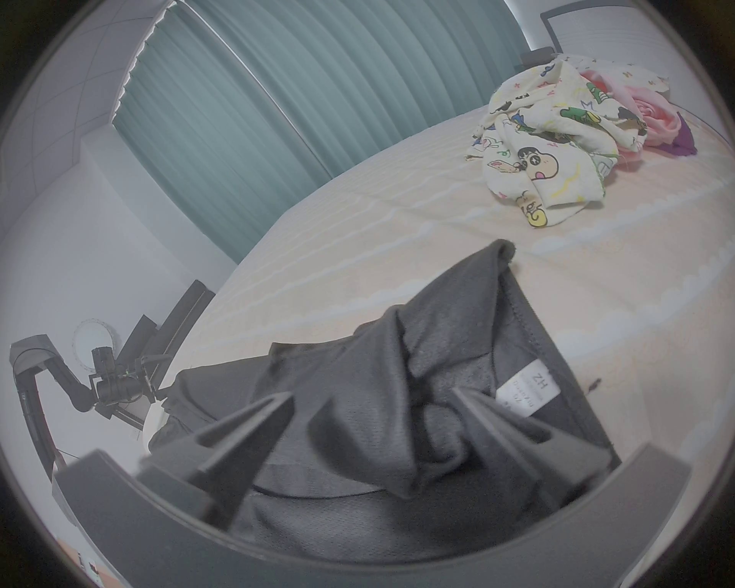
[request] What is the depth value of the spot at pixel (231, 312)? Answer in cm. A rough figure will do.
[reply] The camera is 39 cm from the spot at pixel (231, 312).
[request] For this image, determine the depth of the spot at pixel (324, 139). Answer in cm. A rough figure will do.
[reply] That's 119 cm.
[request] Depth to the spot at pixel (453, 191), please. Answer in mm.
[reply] The camera is 226 mm from the spot at pixel (453, 191).
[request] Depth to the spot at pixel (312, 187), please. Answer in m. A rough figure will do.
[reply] That's 1.49 m.
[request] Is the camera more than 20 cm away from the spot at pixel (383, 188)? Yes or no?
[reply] yes
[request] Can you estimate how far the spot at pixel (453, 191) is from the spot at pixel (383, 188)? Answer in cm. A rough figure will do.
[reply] Close to 19 cm.
